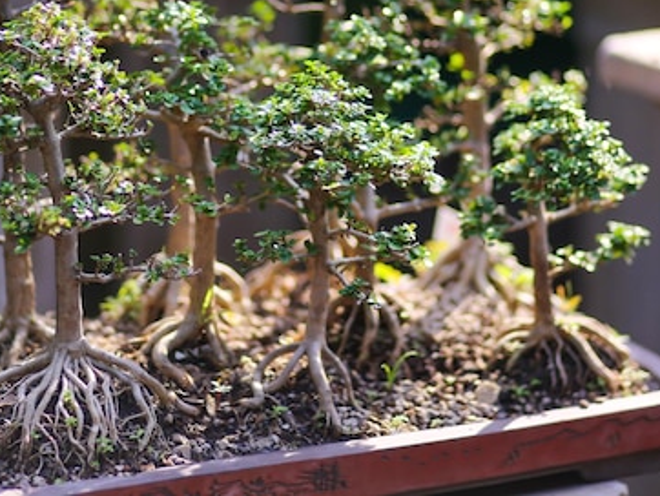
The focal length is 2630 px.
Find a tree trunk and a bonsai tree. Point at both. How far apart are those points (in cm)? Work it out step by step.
Tree trunk: pixel (203, 228), depth: about 151.9 cm
Bonsai tree: pixel (232, 119), depth: about 144.8 cm
Gap in the image plane: about 6.6 cm
Depth gap = 151.9 - 144.8 = 7.1 cm
Straight-line distance = sqrt(gap in the image plane^2 + depth gap^2) = sqrt(6.6^2 + 7.1^2) = 9.7 cm
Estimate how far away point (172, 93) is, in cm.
145.0
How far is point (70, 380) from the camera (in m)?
1.43
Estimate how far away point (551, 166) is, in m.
1.50
